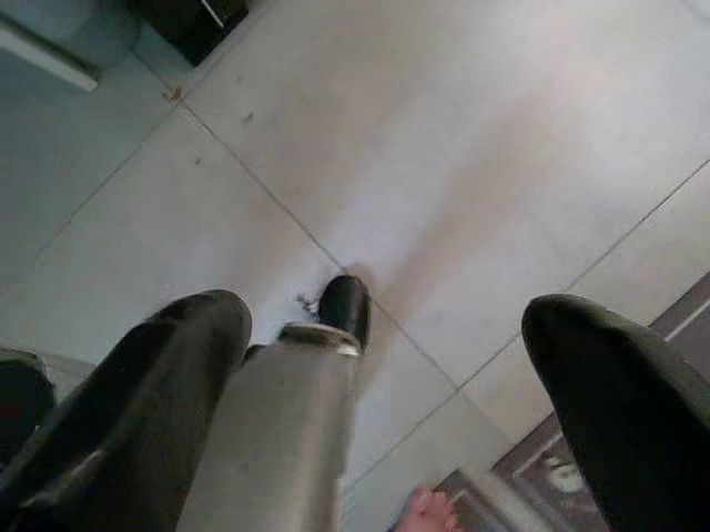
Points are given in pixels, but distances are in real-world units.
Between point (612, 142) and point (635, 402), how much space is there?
2.195 ft

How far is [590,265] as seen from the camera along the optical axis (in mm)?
639

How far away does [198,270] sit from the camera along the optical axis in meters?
0.67

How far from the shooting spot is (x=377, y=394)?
25.66 inches

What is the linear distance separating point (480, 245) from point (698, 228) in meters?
0.30

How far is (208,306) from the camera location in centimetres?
8.8

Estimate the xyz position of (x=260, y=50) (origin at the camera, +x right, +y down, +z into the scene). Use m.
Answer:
(-0.136, -0.308, 0.655)

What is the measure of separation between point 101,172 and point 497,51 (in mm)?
618

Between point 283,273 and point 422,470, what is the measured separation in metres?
0.36

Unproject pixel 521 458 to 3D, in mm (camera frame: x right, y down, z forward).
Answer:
(237, 277, 631)

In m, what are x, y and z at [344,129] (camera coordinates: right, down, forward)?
(-0.013, -0.191, 0.649)

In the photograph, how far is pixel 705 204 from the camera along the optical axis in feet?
2.04

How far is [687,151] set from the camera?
617mm

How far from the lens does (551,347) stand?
9.1cm

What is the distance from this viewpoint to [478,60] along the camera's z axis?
0.63 m

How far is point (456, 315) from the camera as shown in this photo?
644mm

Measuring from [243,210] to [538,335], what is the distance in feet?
1.95

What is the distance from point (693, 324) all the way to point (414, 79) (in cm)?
51.5
